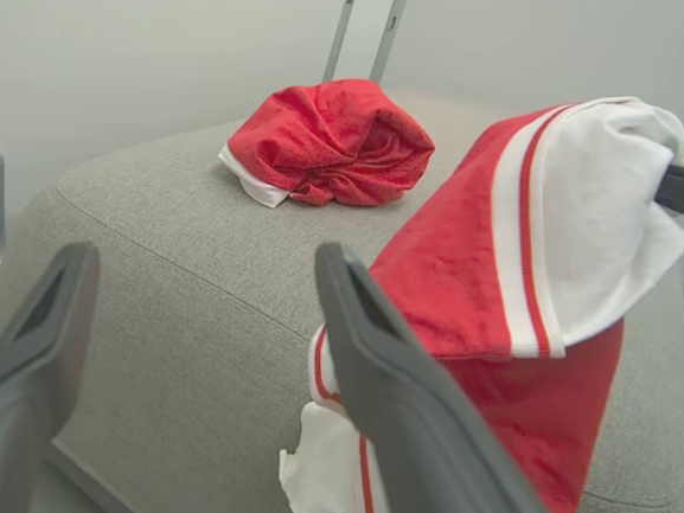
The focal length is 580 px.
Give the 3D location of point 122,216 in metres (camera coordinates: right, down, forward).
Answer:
(-0.174, -0.032, 0.440)

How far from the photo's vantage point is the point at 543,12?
1.336 m

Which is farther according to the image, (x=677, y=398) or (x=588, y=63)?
(x=588, y=63)

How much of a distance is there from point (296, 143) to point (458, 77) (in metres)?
1.080

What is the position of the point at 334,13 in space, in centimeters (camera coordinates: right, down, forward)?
(-1.5, -59.6, 140.7)

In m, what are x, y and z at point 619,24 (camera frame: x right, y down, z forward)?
(0.574, -0.490, 1.305)

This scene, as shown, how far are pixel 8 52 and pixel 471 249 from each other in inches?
26.23

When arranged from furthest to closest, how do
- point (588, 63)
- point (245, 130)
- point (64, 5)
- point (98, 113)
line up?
point (588, 63) → point (98, 113) → point (64, 5) → point (245, 130)

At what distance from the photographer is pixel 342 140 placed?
47.8cm

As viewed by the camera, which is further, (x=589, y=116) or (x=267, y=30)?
(x=267, y=30)

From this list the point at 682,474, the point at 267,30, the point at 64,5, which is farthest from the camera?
the point at 267,30

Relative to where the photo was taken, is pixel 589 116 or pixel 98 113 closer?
pixel 589 116

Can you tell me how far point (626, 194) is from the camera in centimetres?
22.2

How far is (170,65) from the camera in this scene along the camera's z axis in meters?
0.934

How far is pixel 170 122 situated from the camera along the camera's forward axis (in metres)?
1.008

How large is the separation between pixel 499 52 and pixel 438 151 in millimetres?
811

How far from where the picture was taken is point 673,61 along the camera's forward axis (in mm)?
1306

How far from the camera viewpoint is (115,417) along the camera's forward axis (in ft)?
1.437

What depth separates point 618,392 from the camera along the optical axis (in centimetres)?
40.1

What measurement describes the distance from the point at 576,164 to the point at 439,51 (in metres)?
1.302

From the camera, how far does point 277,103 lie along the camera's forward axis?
49.4 centimetres

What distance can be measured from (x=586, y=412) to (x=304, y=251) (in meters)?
0.235

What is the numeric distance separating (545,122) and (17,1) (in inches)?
25.80
